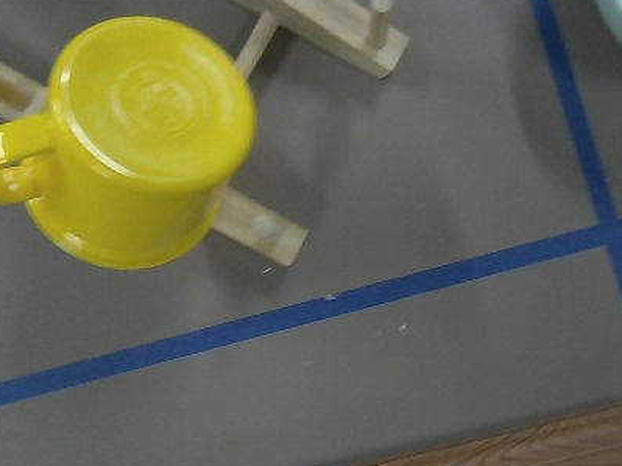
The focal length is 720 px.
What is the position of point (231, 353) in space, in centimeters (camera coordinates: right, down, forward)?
(-3.6, 5.5, 33.5)

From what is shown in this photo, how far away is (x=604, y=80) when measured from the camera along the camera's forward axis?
1.105 feet

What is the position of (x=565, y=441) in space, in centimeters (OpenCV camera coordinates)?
(11.1, 9.1, 31.4)

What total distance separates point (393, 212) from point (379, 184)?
1.5cm

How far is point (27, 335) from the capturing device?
0.34 metres

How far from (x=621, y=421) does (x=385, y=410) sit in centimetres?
10.4

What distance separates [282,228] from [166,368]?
8.5 cm

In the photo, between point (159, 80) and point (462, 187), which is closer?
point (159, 80)

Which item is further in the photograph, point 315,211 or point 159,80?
point 315,211

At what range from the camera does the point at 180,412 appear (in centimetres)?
33.4

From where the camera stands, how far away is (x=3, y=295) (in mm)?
340

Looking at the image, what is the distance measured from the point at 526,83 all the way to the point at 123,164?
202 mm

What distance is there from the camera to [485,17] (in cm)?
34.1

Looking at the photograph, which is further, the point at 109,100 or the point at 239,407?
the point at 239,407

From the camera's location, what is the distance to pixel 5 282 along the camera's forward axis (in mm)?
340

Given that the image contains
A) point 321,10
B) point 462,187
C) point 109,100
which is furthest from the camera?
point 462,187

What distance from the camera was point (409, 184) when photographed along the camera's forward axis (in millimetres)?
337

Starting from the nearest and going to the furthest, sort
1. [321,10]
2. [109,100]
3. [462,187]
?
[109,100], [321,10], [462,187]

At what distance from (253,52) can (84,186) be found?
5.07 inches

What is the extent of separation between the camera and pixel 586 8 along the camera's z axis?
13.34 inches

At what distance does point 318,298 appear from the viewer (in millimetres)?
335

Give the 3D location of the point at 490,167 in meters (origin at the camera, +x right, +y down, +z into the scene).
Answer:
(0.085, -0.031, 0.337)

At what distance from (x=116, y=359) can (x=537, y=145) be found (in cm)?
21.9
